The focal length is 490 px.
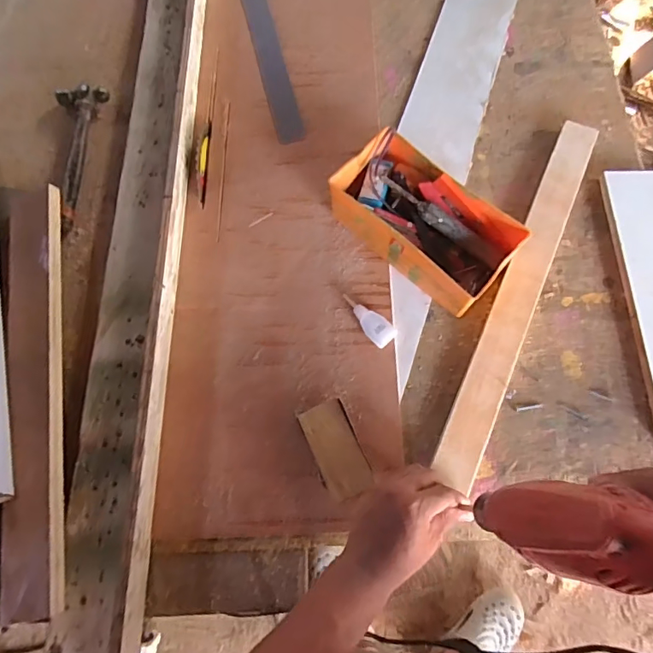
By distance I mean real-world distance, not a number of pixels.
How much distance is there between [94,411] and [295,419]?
0.238 m

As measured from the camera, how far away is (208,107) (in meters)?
0.784

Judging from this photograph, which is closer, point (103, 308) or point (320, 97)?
point (103, 308)

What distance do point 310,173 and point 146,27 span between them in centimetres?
39.1

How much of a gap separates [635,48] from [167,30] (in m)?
1.727

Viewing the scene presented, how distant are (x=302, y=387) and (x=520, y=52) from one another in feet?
2.153

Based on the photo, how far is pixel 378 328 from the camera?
0.627 metres

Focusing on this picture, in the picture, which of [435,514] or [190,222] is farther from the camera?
[190,222]

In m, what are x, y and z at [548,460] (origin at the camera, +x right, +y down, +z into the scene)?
(0.266, 0.160, 0.579)

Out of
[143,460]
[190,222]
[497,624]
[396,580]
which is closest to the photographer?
[396,580]

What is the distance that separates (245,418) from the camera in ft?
2.009

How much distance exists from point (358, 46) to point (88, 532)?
0.789m

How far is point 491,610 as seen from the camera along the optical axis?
119.9 centimetres

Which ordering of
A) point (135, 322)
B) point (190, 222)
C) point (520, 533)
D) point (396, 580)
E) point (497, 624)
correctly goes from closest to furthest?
point (520, 533)
point (396, 580)
point (135, 322)
point (190, 222)
point (497, 624)

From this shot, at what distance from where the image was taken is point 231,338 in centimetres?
64.7

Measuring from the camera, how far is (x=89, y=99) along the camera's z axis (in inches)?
30.66

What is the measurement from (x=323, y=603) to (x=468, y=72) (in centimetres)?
76.3

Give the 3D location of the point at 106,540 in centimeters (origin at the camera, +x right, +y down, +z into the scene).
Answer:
(-24.0, 23.5, 57.6)

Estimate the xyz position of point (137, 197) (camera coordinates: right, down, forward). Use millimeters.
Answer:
(-264, -183, 713)

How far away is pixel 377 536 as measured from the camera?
492 millimetres

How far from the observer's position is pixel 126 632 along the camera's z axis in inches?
20.43

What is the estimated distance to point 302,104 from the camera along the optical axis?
2.504 ft

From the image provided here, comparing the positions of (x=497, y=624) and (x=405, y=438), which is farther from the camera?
(x=497, y=624)
